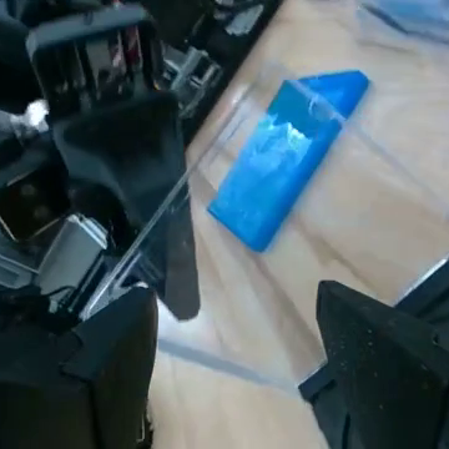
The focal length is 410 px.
> Need the left-right offset of the blue case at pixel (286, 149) wrt the fingertips.
right by 67 millimetres
